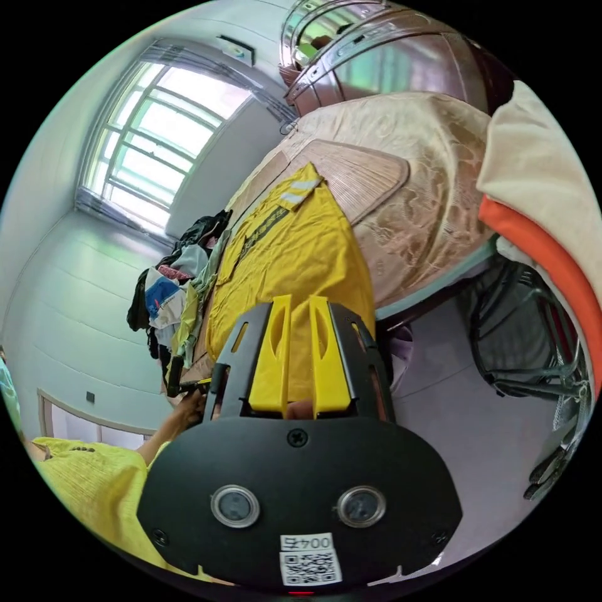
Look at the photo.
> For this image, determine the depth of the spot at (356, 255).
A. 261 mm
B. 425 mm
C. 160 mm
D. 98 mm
A. 261 mm
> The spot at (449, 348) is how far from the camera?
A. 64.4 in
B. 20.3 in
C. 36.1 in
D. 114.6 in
B. 20.3 in
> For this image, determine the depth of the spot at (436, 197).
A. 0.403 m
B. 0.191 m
B. 0.191 m
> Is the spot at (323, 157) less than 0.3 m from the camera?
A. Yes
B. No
B. No
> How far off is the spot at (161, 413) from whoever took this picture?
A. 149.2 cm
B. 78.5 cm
A. 149.2 cm
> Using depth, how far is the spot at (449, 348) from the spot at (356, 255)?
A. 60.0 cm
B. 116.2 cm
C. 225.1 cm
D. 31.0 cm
A. 60.0 cm
